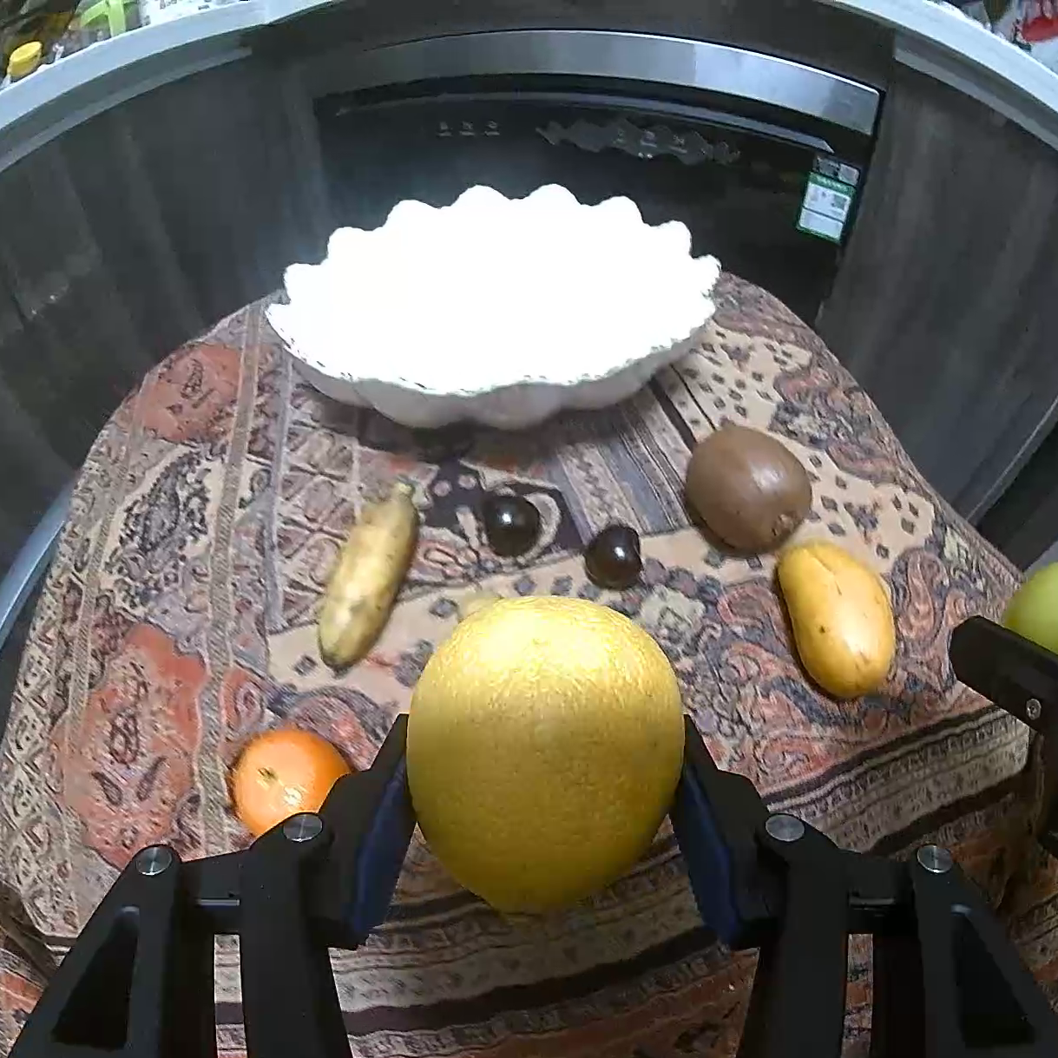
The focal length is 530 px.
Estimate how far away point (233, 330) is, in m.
0.382
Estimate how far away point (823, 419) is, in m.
0.302
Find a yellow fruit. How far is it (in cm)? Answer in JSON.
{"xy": [546, 714], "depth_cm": 8.4}
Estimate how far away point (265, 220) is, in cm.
47.2
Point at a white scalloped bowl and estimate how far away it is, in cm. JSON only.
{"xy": [497, 311], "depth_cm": 35.6}
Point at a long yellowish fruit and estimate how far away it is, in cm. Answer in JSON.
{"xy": [363, 585], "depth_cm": 22.0}
